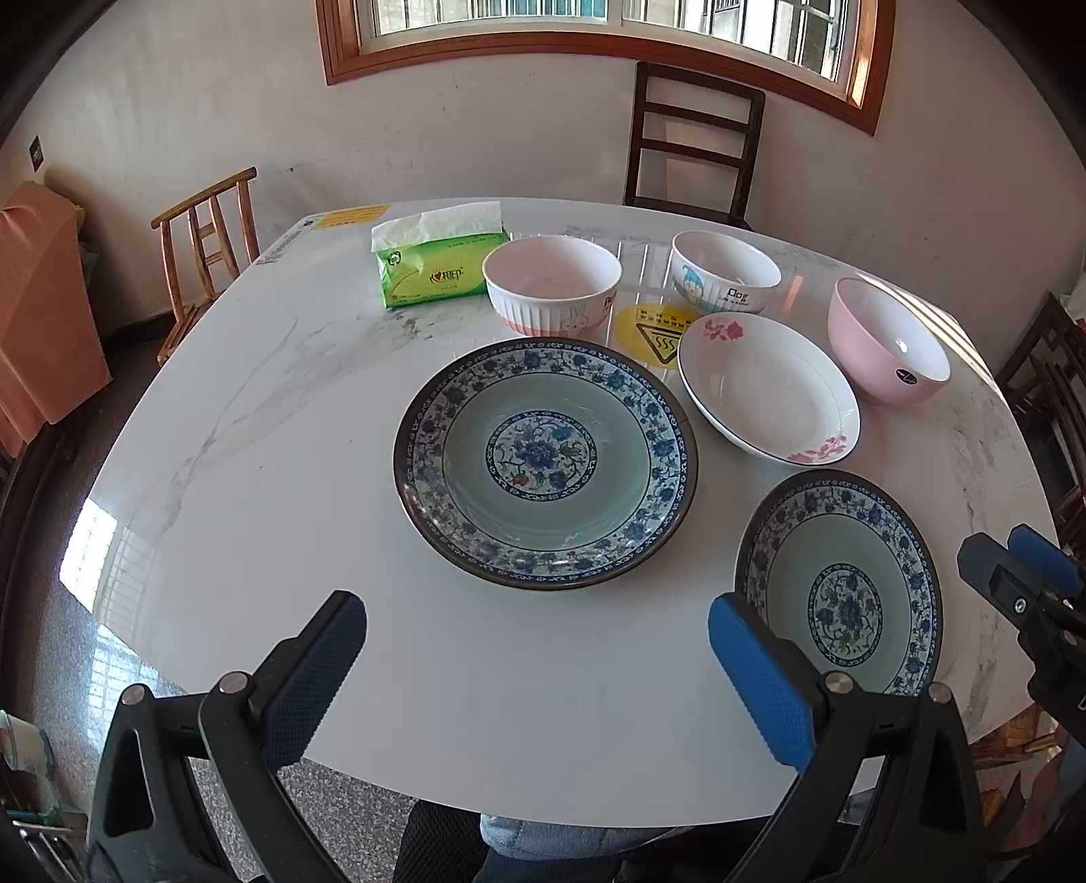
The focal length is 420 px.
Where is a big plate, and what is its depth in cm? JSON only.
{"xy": [544, 461], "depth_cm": 27.5}
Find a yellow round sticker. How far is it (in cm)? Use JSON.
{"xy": [646, 329], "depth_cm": 36.0}
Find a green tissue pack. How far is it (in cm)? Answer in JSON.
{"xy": [432, 255], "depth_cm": 34.4}
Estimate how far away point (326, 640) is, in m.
0.082
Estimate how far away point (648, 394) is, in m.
0.291
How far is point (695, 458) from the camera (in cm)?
25.3
